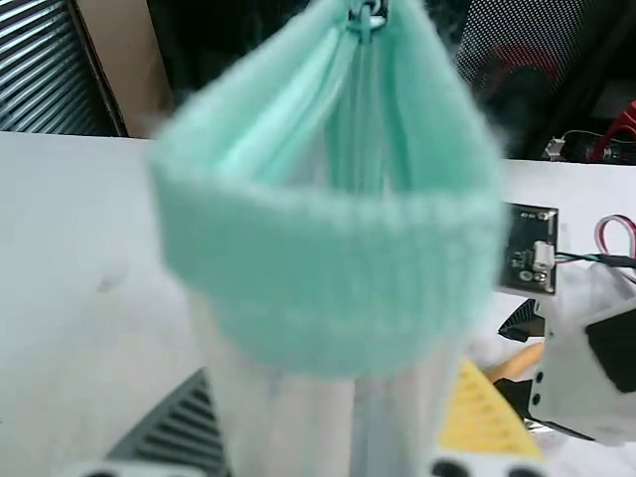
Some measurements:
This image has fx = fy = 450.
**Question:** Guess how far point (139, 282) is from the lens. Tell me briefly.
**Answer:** The range from the camera to point (139, 282) is 320 mm.

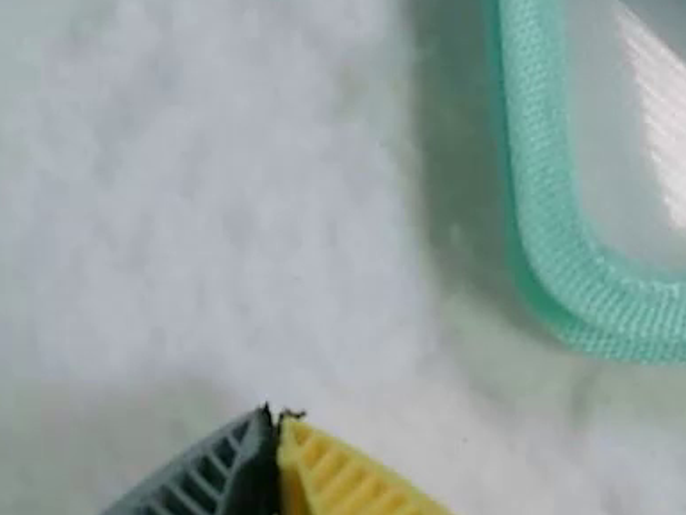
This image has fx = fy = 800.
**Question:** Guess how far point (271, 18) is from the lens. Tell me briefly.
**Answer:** The range from the camera to point (271, 18) is 191 mm.

